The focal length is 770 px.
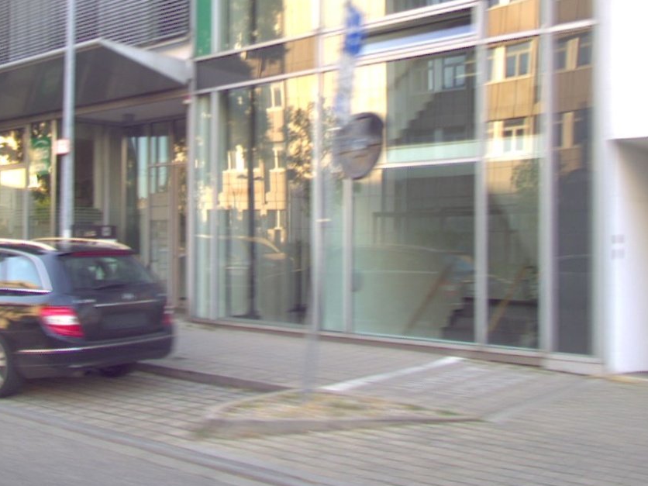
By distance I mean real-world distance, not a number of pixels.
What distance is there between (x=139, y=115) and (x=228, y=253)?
359 centimetres

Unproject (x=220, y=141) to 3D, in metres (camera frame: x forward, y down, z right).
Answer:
(11.85, -1.52, -1.60)

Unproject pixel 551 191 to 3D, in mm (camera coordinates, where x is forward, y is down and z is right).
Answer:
(10901, -676, 2942)

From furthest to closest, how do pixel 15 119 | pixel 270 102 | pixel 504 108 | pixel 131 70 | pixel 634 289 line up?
pixel 15 119, pixel 270 102, pixel 504 108, pixel 131 70, pixel 634 289

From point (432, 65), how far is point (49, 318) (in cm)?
897

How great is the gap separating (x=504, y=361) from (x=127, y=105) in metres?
7.21

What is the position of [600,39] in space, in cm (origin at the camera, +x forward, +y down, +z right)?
(866, -207, 283)

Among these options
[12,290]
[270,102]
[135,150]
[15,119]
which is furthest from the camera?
[135,150]

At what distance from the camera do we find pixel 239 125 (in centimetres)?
1252

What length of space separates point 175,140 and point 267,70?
153 inches

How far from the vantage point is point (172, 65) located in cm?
1150

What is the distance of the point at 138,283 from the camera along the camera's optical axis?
7.21 m

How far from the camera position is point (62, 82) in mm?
11904

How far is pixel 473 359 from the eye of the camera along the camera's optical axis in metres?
9.33

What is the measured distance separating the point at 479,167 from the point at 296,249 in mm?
4394

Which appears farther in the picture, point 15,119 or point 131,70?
point 15,119

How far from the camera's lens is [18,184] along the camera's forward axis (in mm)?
15139

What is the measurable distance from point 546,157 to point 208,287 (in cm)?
530

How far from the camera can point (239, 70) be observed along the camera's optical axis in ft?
37.0

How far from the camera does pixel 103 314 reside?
6.71 m

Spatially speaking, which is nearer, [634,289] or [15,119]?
[634,289]

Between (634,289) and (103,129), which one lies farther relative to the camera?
(103,129)

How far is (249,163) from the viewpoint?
12720 millimetres
